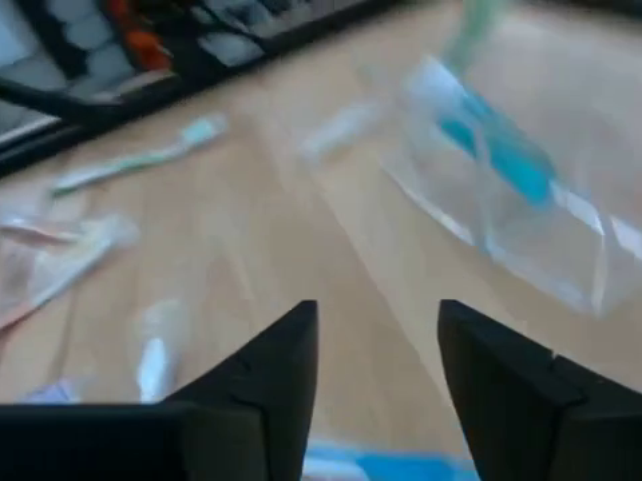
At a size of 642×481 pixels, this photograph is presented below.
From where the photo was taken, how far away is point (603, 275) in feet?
0.637

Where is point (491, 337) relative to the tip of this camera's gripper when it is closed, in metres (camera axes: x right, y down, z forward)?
(0.018, -0.001, -0.028)

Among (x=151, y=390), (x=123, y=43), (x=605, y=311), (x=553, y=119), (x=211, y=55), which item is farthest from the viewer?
(x=123, y=43)

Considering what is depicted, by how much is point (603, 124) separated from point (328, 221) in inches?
7.44

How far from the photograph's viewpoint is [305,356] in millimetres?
83

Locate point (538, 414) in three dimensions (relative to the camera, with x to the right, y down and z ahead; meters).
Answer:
(0.032, 0.026, 0.062)

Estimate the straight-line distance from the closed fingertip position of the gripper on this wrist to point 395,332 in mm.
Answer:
104

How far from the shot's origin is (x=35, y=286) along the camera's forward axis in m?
0.331

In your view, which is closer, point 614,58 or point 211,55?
point 614,58

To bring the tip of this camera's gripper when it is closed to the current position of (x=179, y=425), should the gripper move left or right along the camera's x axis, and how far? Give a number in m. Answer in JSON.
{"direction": "left", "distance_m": 0.026}

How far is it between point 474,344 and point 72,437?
6.8 centimetres

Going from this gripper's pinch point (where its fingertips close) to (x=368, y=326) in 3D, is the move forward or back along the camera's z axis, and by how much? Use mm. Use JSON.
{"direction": "forward", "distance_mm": 106}

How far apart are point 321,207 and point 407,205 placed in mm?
60

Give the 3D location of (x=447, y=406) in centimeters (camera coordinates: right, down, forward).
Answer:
(5.2, 6.8, 17.4)

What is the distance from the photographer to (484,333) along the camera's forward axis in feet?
0.273

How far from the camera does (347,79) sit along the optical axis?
444mm

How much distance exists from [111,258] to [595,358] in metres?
0.315

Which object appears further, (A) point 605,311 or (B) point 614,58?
(B) point 614,58

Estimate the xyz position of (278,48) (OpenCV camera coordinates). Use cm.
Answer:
(-5.2, -23.9, 54.2)

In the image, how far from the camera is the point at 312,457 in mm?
174

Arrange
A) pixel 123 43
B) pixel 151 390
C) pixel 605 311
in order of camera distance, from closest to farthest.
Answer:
pixel 605 311 → pixel 151 390 → pixel 123 43

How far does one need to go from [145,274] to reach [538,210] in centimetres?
25.4

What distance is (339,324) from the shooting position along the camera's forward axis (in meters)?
0.221

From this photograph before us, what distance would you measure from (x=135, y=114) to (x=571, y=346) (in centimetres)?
52.6

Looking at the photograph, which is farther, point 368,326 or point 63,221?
point 63,221

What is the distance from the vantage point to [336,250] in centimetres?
26.2

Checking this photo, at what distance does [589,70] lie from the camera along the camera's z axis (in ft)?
1.064
